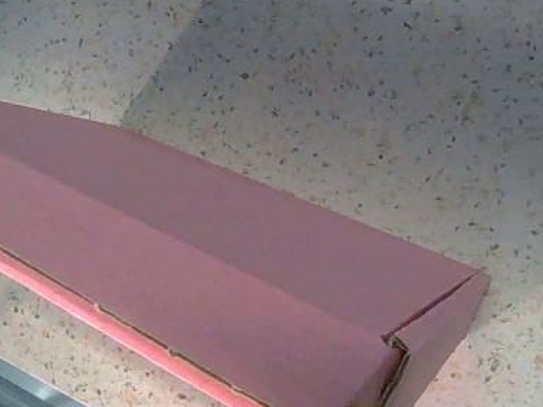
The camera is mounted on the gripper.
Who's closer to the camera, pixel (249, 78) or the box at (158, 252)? the box at (158, 252)
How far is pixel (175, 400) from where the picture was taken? 281 mm
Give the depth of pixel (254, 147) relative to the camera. 262 mm
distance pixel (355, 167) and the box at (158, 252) 138 mm
